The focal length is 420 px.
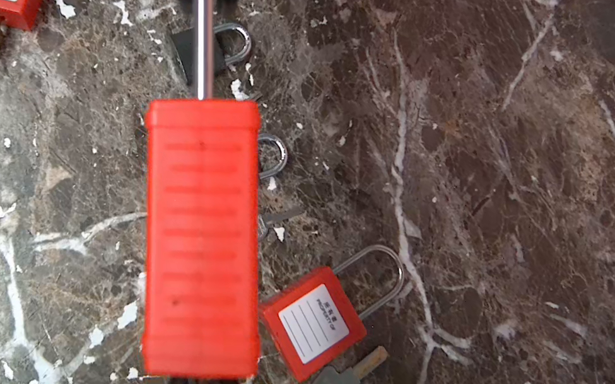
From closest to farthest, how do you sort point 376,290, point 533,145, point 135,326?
point 135,326 → point 376,290 → point 533,145

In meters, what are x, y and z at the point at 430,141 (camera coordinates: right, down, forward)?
(0.076, -0.033, 0.310)

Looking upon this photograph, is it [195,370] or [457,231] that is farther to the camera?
[457,231]

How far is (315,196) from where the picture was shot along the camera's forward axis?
27.9 cm

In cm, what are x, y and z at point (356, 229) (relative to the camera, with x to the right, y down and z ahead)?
(2.6, 2.0, 28.5)

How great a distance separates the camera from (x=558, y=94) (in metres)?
0.347

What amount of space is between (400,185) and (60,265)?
21.4 cm

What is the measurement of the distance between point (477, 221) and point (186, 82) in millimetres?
203

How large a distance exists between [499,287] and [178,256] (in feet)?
0.893

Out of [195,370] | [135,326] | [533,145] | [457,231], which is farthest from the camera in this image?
[533,145]

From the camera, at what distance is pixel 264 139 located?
268 millimetres

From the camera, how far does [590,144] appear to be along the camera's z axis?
34.7cm

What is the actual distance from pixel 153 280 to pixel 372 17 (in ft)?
0.918

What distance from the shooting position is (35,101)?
22.9 centimetres

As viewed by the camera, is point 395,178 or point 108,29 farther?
point 395,178

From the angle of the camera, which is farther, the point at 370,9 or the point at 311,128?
the point at 370,9

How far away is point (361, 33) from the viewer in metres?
0.307

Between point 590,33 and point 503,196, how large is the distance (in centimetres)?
14.4

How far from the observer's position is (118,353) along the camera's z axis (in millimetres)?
229

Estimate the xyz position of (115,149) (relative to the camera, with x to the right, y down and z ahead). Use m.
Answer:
(-0.117, -0.023, 0.242)

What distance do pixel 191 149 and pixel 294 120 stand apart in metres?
0.212

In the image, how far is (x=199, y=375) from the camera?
7.7 cm

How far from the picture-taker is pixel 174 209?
0.075m
